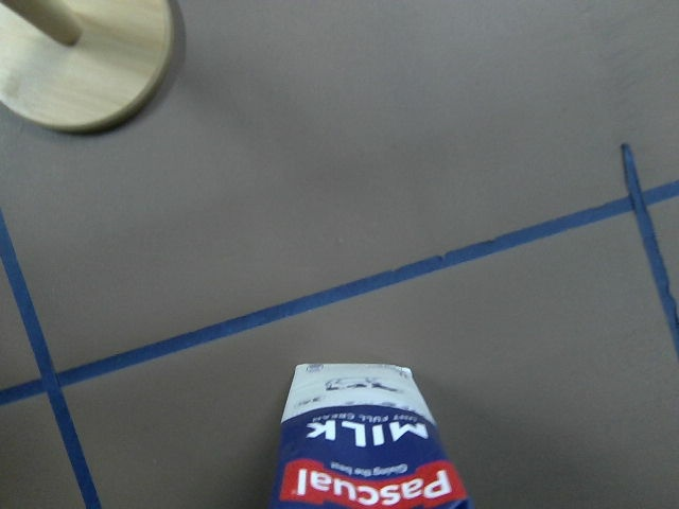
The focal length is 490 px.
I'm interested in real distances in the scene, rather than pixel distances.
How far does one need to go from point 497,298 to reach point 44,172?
0.292 meters

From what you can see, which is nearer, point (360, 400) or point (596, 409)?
point (360, 400)

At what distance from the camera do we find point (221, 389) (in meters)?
0.309

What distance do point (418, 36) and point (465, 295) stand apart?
163 mm

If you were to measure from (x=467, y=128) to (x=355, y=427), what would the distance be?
0.195 metres

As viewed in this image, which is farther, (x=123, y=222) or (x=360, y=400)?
(x=123, y=222)

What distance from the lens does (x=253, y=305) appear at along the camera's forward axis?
1.011 ft

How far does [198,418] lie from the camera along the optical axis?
0.309m

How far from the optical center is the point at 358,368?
295 millimetres

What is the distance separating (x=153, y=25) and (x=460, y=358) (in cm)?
27.7

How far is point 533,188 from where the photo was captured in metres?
0.309

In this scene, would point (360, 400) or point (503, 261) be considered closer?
point (360, 400)

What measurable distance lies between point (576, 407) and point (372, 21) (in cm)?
27.4

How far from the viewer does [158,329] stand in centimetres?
30.7

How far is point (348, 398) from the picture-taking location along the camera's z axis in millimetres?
241

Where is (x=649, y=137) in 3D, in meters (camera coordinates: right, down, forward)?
(0.195, -0.076, 0.310)

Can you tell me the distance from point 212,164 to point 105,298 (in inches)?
4.19

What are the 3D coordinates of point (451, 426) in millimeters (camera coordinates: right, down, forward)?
(71, 107, 313)

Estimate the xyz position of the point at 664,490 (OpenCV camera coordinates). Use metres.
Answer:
(0.210, 0.151, 0.317)

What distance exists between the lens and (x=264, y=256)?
1.008 ft

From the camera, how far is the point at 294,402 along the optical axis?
0.252m
